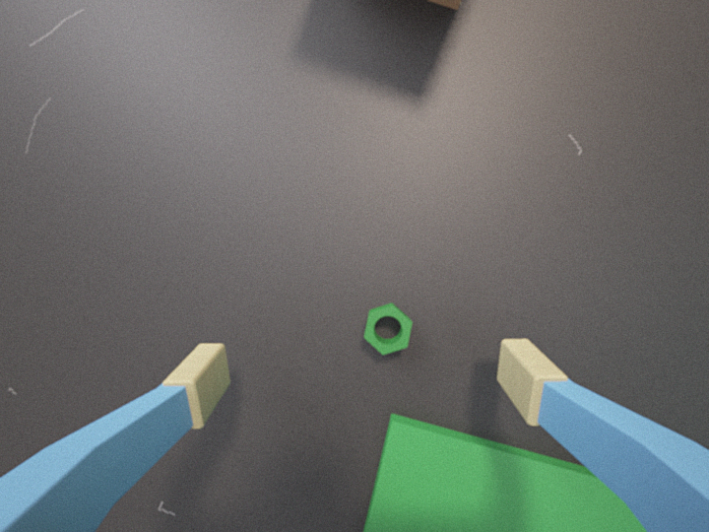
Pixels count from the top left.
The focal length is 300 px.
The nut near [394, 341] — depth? 11.4 centimetres
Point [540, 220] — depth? 11.5 centimetres
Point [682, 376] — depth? 11.1 centimetres
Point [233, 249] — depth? 12.6 centimetres
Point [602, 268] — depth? 11.3 centimetres
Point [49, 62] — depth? 13.4 centimetres
